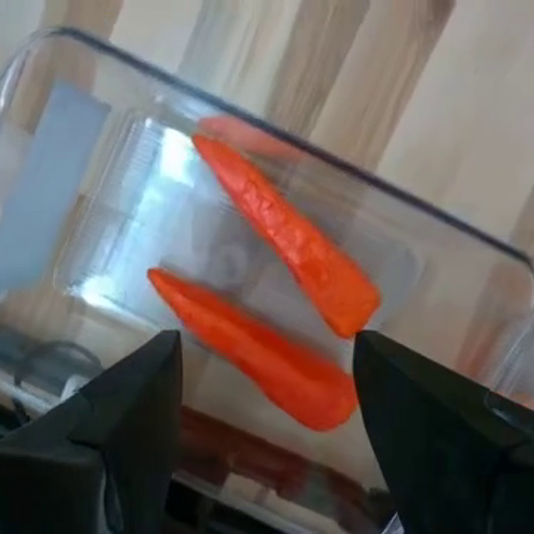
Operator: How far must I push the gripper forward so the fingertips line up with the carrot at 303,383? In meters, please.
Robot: 0.152
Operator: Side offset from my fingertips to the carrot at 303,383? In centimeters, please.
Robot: 3.7 to the right
